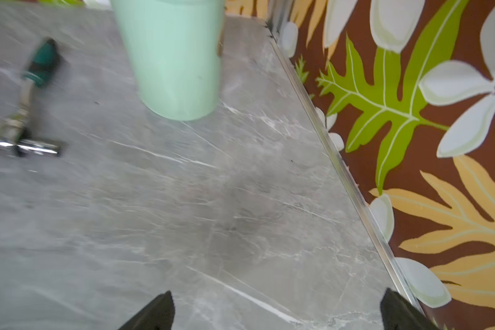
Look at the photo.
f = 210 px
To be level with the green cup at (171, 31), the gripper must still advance 16.2 cm.
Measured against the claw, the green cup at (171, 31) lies left.
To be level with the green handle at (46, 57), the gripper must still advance 21.2 cm.
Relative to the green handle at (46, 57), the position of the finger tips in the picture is lower.
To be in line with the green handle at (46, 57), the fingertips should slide 26.2 cm to the left.
